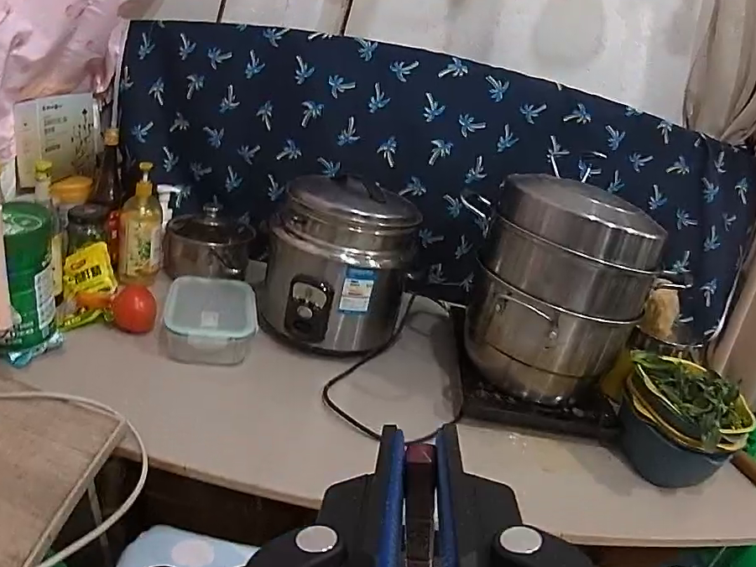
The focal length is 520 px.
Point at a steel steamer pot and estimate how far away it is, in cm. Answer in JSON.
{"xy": [565, 277], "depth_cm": 70.2}
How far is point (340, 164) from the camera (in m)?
1.005
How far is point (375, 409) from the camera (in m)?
0.755
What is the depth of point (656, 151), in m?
0.989
